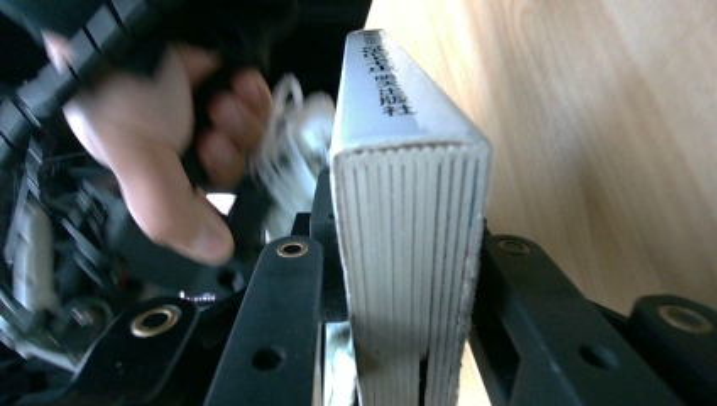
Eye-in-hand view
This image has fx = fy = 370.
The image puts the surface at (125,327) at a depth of 59 mm.
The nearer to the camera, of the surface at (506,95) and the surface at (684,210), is the surface at (684,210).
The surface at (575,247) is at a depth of 166 mm.
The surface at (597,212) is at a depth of 155 mm.
